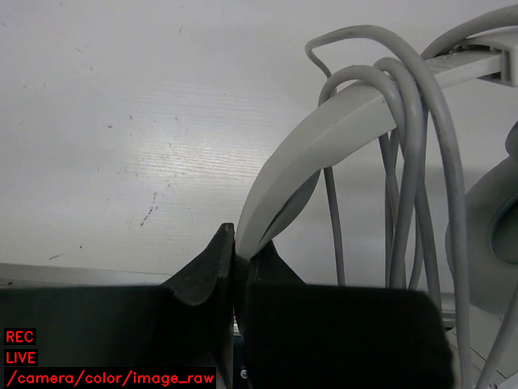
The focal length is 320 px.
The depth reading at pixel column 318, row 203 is 34.4 centimeters.
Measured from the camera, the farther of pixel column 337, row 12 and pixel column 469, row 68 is pixel column 337, row 12.
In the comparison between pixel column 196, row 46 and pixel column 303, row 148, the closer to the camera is pixel column 303, row 148.
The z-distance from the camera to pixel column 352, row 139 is 8.1 centimeters.
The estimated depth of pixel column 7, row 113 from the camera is 36.1 centimeters.
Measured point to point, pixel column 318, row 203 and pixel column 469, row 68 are 27.1 centimeters apart.
